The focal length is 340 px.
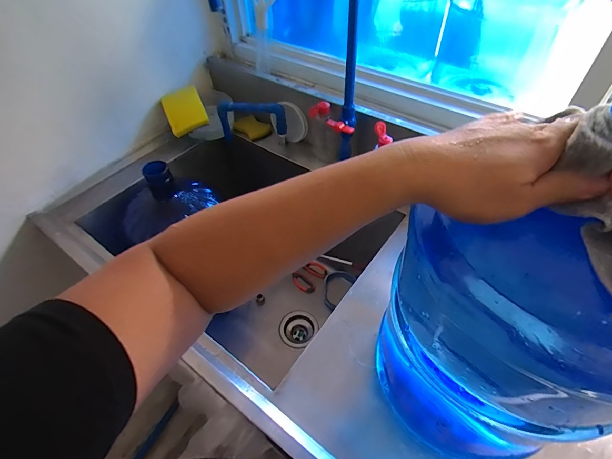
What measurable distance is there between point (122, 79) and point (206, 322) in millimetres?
704

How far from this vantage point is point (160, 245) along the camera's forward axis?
26.6 cm

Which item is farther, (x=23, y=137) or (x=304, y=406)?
(x=23, y=137)

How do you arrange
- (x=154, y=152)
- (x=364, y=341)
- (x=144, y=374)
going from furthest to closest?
(x=154, y=152) > (x=364, y=341) > (x=144, y=374)

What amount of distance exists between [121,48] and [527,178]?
2.558 feet

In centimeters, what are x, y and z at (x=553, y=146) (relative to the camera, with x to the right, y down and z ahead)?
(15.9, -5.3, 21.6)

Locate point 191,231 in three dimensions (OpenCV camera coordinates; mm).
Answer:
(-89, 2, 268)

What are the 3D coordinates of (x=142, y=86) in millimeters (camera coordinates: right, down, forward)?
(-415, -366, 873)

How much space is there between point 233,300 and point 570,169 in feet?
0.842

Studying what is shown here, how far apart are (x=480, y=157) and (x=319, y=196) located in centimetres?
10.7

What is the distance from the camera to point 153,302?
23.1cm

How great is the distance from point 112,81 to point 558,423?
0.917m

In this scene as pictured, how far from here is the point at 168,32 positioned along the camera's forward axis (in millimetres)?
864

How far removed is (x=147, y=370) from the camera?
21.3 centimetres

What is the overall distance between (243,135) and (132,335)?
831 millimetres

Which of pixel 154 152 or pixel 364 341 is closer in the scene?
pixel 364 341

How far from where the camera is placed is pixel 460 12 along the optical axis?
2.578ft

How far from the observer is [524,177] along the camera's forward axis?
21.3cm

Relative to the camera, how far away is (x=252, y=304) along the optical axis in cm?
107.9

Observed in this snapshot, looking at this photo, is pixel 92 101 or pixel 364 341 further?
pixel 92 101

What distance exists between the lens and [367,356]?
0.558 metres

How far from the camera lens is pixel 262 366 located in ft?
3.486

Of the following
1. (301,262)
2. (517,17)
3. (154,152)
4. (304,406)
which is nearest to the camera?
(301,262)
